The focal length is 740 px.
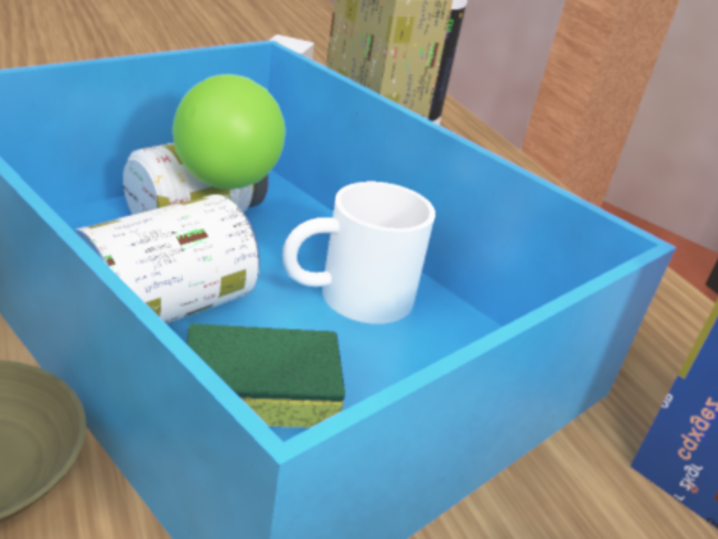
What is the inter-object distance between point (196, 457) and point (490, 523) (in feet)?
0.58

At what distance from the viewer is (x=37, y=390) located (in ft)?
1.33

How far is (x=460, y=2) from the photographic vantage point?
28.52 inches

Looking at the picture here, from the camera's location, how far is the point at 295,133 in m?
0.68

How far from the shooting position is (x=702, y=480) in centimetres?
42.3

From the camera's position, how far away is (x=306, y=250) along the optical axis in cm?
60.5

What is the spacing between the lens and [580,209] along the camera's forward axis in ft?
1.58

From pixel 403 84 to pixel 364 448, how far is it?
1.438 ft

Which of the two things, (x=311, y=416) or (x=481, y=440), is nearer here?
(x=481, y=440)

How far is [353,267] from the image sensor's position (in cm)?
51.4

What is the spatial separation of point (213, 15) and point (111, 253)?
0.80m

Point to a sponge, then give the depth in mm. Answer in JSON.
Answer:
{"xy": [276, 370], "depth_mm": 433}

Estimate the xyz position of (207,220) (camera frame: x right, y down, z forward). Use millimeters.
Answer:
(-99, -32, 481)

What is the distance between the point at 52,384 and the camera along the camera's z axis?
0.40 meters

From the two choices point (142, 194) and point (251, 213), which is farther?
point (251, 213)

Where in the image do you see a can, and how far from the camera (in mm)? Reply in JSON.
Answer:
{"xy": [181, 255], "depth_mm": 460}

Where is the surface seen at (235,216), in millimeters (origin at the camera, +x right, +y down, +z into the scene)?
(-83, -35, 492)

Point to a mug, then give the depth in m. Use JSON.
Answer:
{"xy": [367, 253], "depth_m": 0.505}

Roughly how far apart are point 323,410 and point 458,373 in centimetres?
12.8
